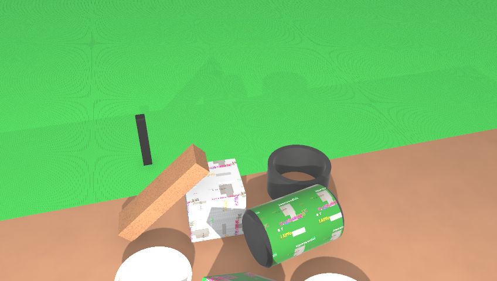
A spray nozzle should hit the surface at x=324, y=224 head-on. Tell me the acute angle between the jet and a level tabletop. Around 30°
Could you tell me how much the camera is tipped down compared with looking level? Around 36°
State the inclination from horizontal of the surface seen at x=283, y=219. Around 22°
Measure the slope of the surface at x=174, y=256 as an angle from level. Around 75°
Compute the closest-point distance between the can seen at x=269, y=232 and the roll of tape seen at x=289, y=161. Around 0.7 centimeters
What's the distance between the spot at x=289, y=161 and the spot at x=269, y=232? Around 19.5 centimeters
